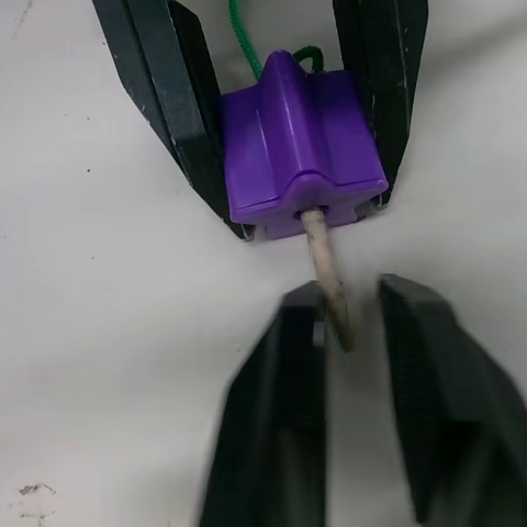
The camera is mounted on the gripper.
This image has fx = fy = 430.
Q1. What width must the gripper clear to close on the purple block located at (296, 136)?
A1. I'd put it at 3.0 centimetres.

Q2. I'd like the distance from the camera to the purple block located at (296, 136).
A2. That's 8.0 centimetres.

